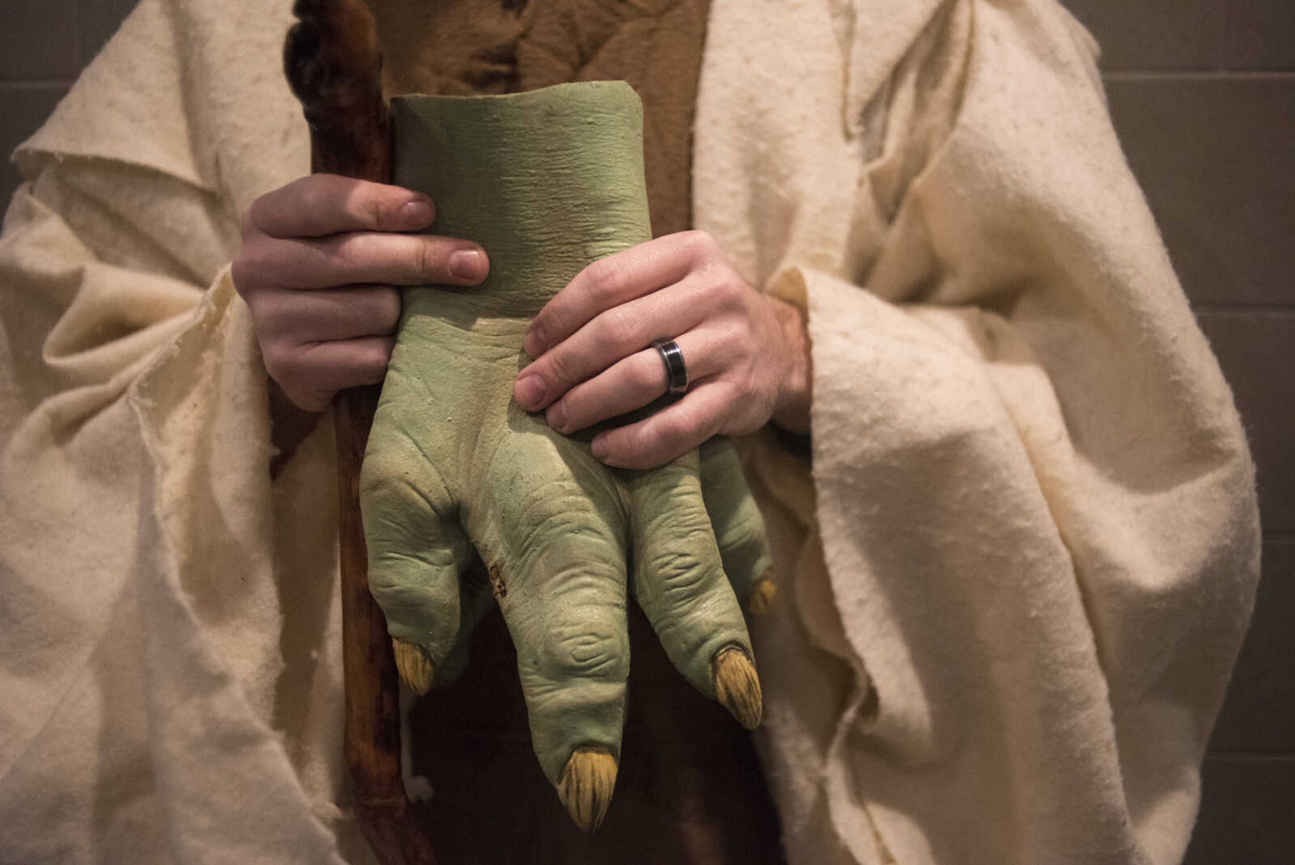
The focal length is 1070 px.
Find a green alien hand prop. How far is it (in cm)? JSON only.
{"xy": [538, 471], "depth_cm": 40.8}
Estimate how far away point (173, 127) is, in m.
0.602
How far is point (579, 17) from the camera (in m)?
0.538
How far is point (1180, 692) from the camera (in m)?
0.590
